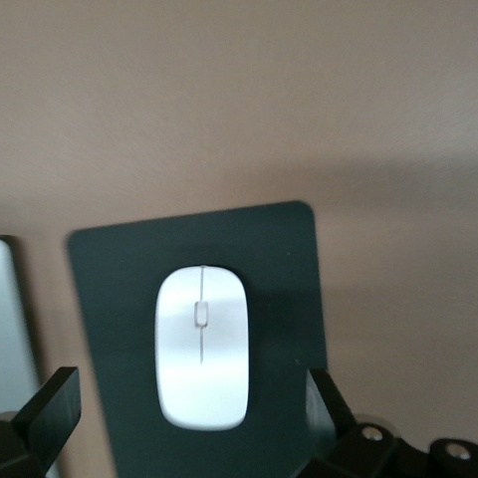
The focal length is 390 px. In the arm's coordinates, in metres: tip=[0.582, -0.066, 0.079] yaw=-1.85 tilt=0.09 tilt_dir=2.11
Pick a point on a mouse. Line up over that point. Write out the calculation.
Mouse: pixel (201, 338)
Going straight down, the gripper lands at: (207, 325)
Offset right in the image ≈ -0.004 m
Offset up in the image ≈ -0.008 m
Image right, in the arm's axes = (cos(yaw), sin(yaw)) = (cos(-1.85), sin(-1.85)) = (-0.276, -0.961)
Image up, in the arm's axes = (-sin(yaw), cos(yaw)) = (0.961, -0.276)
Move = offset right * image right + offset up * image up = -0.004 * (-0.276, -0.961) + (-0.008) * (0.961, -0.276) = (-0.007, 0.006) m
Goal = tip + move = (0.582, -0.066) + (-0.007, 0.006) = (0.575, -0.060) m
Length of the move = sqrt((-0.007)^2 + 0.006^2) = 0.009 m
Already lined up (within 0.02 m)? 0.009 < 0.02, so yes
